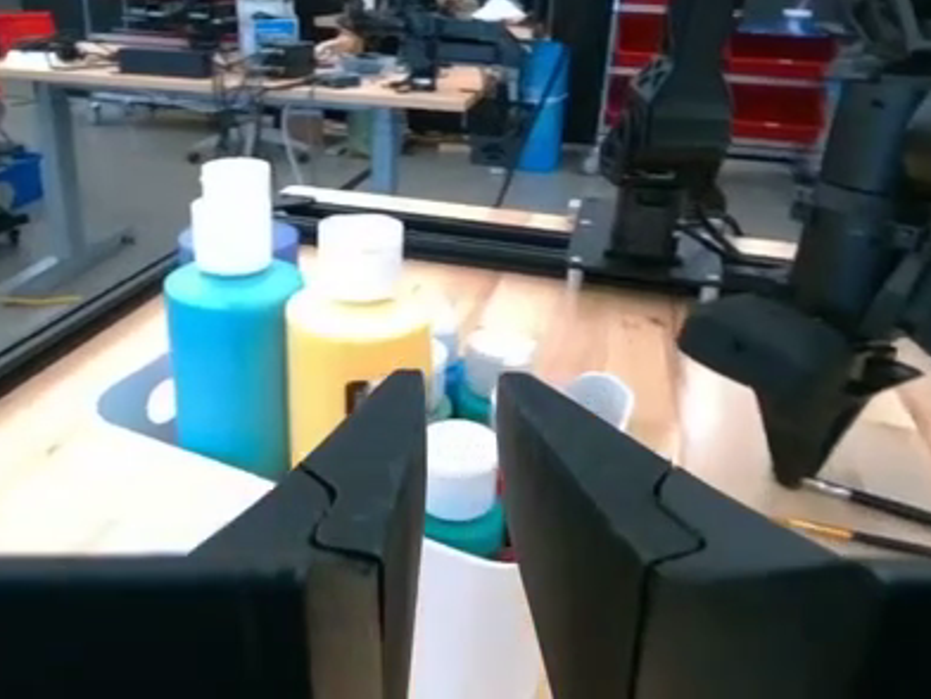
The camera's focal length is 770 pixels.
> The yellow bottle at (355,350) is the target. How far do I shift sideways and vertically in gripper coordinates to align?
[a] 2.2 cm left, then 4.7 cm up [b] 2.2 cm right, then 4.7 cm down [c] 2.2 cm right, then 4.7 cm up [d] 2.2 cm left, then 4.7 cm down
[d] 2.2 cm left, then 4.7 cm down
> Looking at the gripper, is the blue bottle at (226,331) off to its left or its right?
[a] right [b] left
[b] left
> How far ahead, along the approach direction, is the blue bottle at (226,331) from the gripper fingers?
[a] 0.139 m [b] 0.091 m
[a] 0.139 m
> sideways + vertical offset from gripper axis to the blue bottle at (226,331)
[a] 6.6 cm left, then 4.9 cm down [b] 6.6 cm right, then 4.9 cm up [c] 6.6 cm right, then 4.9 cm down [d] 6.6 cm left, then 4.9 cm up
[a] 6.6 cm left, then 4.9 cm down
